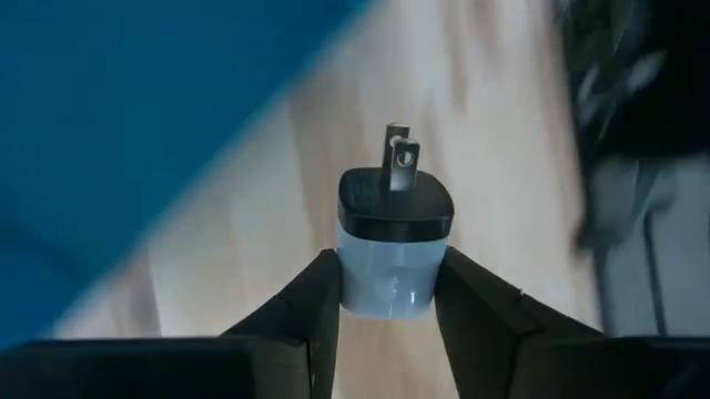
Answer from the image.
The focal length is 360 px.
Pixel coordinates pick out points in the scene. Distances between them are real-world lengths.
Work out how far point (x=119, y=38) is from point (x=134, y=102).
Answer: Roughly 33 millimeters.
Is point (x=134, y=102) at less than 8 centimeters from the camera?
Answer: Nope.
